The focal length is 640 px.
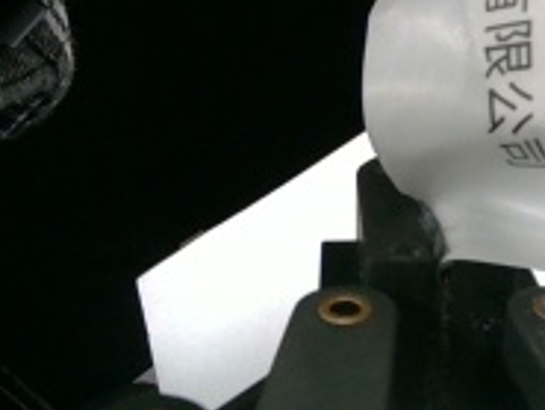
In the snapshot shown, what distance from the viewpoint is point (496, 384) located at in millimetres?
80

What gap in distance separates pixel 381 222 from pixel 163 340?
291 mm

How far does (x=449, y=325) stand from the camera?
0.081 metres

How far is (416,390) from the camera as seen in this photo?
8.4 cm

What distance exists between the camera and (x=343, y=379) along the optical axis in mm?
63

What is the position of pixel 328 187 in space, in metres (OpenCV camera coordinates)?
(0.037, -0.012, 0.408)

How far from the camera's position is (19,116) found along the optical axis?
212mm

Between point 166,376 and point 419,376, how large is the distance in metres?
0.267

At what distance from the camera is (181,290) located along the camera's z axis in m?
0.400

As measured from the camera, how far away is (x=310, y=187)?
421 mm

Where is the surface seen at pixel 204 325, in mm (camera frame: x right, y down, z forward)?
(-35, 64, 354)

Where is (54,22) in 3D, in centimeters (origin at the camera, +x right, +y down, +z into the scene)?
(-6.6, -5.7, 20.4)

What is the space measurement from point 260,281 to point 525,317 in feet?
0.962

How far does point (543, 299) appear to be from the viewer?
7.4cm

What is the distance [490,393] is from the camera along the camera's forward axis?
0.081 meters
